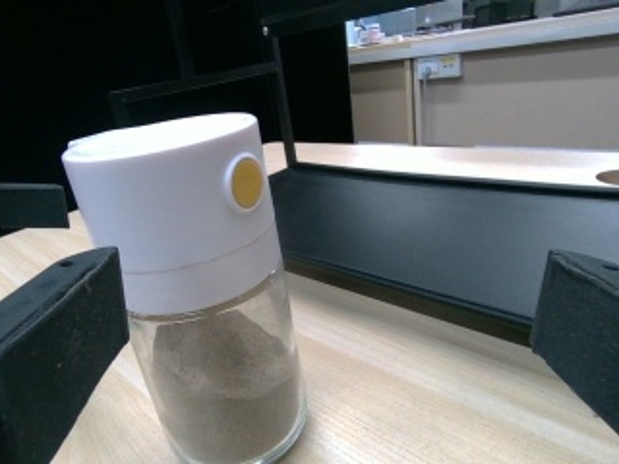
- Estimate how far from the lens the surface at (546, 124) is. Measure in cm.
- 146.0 cm
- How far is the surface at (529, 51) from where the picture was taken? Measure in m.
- 1.407 m
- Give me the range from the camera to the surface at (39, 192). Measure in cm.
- 23.2 cm
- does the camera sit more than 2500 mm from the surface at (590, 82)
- no
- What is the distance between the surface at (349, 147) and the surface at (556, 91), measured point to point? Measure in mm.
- 1101 mm
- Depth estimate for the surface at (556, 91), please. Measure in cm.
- 140.6 cm
